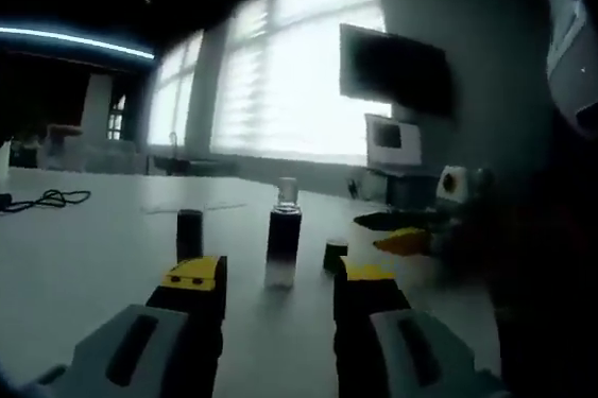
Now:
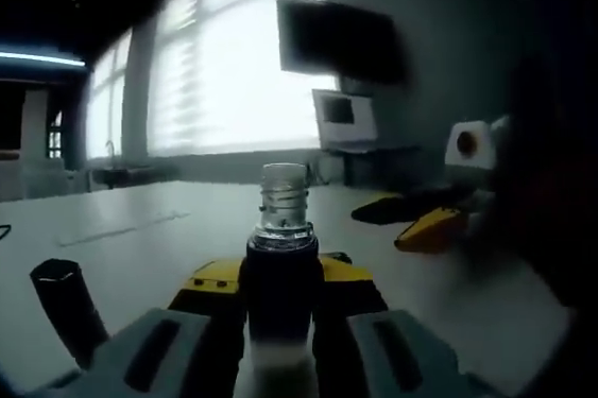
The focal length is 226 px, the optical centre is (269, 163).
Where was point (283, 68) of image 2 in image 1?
[341, 91]
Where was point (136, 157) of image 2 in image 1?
[199, 151]
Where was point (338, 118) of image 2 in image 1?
[386, 142]
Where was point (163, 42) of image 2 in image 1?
[233, 48]
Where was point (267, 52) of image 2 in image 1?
[331, 72]
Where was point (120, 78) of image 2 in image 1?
[189, 75]
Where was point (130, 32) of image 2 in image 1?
[201, 34]
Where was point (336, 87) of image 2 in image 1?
[388, 113]
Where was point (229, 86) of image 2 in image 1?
[294, 99]
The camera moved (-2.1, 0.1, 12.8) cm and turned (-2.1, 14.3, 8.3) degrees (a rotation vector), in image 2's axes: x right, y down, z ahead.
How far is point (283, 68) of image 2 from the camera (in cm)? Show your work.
In image 1: (341, 91)
Lens distortion: too large to triangulate
Depth by eye ≈ 81.2 cm
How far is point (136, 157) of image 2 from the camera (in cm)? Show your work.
In image 1: (199, 151)
Lens distortion: too large to triangulate
Depth by eye ≈ 213.0 cm
